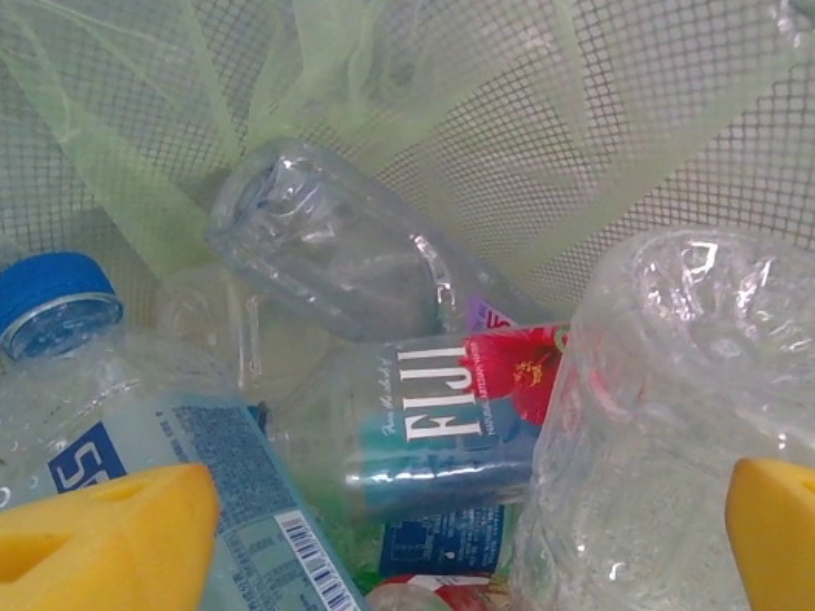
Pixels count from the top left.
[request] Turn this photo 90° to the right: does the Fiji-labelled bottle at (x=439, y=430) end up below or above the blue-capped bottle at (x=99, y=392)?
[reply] below
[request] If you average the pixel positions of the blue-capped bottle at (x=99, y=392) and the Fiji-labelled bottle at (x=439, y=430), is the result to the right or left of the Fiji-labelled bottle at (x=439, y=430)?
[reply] left
